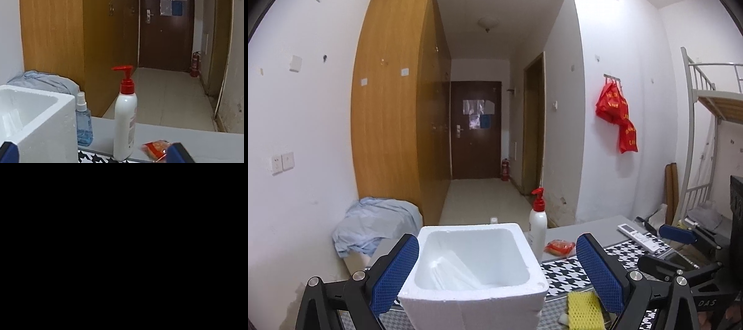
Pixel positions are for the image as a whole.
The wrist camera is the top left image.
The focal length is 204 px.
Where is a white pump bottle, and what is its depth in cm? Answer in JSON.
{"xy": [125, 124], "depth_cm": 38.4}
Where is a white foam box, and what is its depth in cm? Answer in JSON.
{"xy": [42, 158], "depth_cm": 26.4}
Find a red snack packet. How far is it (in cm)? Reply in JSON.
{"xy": [156, 148], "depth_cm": 41.5}
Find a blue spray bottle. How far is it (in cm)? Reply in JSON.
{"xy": [83, 124], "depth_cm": 45.6}
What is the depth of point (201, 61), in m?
3.115
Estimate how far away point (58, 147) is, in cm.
30.7
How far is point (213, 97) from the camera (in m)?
2.436
